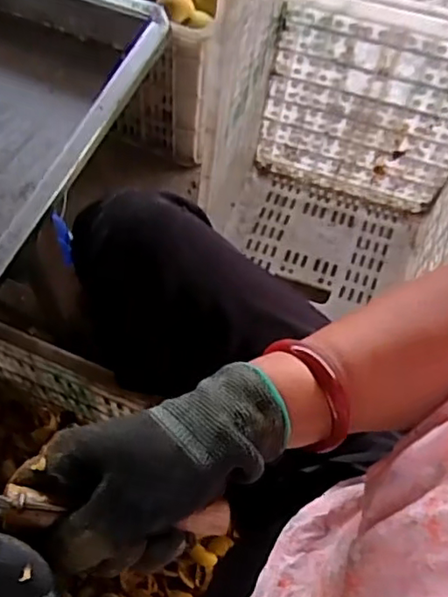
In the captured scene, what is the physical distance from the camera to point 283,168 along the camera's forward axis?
1.129 metres

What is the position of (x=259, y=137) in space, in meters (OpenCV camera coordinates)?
(0.053, -0.261, 1.083)

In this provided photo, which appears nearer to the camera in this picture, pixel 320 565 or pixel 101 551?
pixel 101 551

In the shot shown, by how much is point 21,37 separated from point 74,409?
0.457 m

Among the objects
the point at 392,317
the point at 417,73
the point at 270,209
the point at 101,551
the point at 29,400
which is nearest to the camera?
the point at 101,551

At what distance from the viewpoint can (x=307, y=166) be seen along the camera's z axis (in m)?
1.119

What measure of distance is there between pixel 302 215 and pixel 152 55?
0.505 meters

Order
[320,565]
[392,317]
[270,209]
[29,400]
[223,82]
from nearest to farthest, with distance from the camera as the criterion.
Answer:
[392,317]
[320,565]
[223,82]
[29,400]
[270,209]

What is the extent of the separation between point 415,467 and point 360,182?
0.850 meters

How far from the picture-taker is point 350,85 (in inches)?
37.89

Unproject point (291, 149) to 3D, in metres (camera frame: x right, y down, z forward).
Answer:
(0.108, -0.243, 1.093)

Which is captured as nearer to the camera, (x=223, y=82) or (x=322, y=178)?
(x=223, y=82)

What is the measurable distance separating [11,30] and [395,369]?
0.609 meters

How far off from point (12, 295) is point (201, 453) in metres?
0.622

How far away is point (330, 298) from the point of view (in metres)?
1.013

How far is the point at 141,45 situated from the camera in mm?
643

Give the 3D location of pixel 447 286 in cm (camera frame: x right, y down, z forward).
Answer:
(12.2, -0.3, 35.8)

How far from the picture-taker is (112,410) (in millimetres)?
728

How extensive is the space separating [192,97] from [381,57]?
0.968 feet

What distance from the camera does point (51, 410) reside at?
812 mm

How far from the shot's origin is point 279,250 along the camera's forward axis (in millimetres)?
1061

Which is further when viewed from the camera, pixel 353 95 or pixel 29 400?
pixel 353 95

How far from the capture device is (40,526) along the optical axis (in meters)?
0.260
